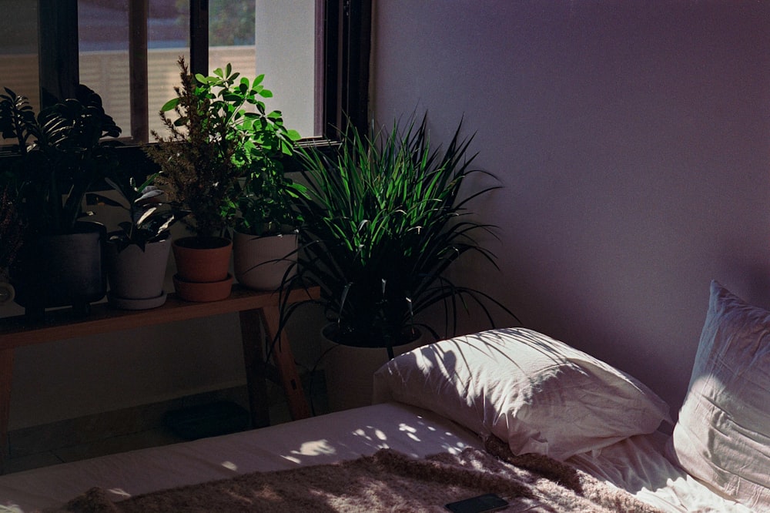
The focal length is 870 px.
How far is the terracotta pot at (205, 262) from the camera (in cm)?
270.1
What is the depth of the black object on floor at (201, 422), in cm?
310.5
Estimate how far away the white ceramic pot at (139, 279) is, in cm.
259.0
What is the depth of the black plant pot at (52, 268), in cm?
241.6
